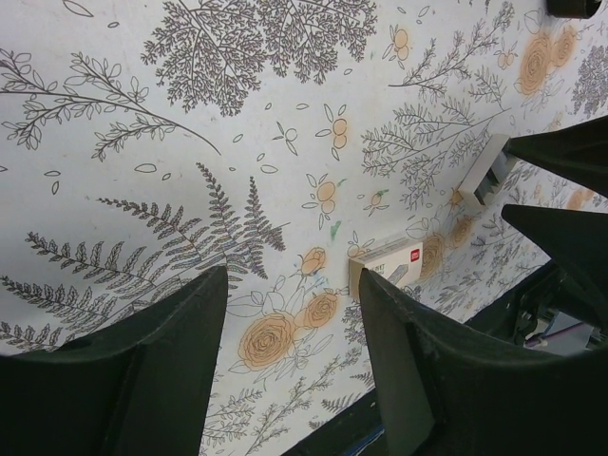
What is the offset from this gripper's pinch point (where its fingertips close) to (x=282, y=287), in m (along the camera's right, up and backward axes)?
(-0.007, -0.015, -0.073)

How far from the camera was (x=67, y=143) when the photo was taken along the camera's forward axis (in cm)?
13.8

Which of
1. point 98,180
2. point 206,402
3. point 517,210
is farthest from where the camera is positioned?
point 517,210

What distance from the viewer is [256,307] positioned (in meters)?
0.22

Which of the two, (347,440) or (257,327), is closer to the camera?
(257,327)

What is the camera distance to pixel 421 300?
0.32m

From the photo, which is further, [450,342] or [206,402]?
[206,402]

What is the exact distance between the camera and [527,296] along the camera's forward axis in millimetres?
436

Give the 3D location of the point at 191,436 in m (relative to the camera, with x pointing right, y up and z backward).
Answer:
(-0.029, -0.056, -0.102)

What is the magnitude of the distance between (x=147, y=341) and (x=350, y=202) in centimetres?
17.1

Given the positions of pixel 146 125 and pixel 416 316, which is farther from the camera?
pixel 146 125

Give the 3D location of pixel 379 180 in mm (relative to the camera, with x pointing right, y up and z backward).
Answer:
(53, 32, -237)

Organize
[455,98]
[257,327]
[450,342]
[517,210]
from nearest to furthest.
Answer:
[450,342], [257,327], [455,98], [517,210]

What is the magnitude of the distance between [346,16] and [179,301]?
160 mm

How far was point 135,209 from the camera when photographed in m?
0.16

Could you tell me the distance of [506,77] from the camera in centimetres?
27.3

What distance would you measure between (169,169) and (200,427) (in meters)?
0.10

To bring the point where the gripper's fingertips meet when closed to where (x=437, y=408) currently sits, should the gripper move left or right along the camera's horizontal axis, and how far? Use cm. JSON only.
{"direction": "right", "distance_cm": 2.8}

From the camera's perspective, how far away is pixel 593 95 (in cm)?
35.9

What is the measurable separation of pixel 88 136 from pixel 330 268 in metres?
0.15

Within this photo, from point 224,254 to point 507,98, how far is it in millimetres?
246

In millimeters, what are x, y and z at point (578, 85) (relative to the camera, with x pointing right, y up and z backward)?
(257, 134, -336)

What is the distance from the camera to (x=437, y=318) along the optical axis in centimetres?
9.4

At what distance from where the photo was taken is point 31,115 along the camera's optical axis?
12.9 centimetres

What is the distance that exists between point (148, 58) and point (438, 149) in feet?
0.64

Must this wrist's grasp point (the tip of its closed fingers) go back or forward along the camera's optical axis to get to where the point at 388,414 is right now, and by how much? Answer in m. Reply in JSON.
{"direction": "back", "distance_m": 0.044}

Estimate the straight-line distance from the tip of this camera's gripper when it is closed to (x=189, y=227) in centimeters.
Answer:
6.0
